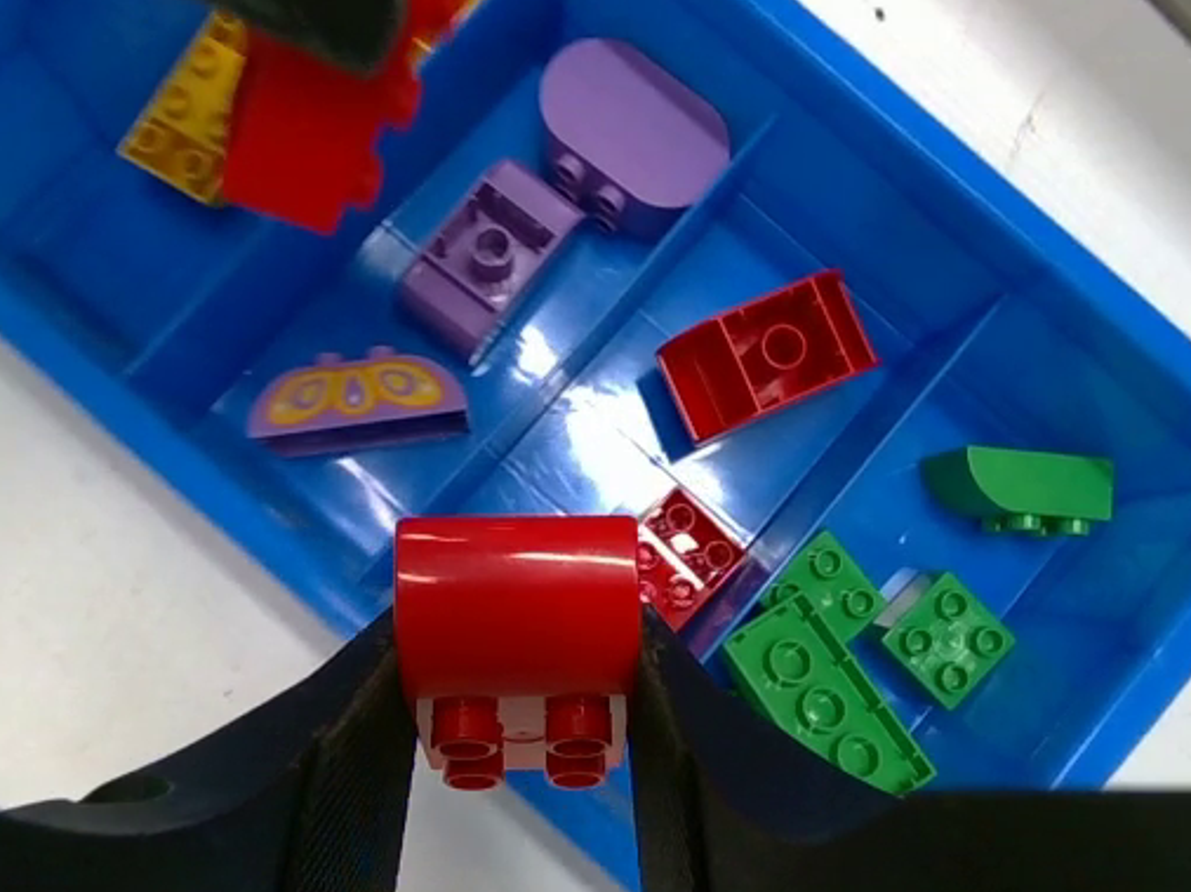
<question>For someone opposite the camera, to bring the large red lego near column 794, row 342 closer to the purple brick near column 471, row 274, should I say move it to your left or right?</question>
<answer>right</answer>
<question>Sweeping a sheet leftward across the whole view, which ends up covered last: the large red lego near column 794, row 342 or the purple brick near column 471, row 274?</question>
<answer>the purple brick</answer>
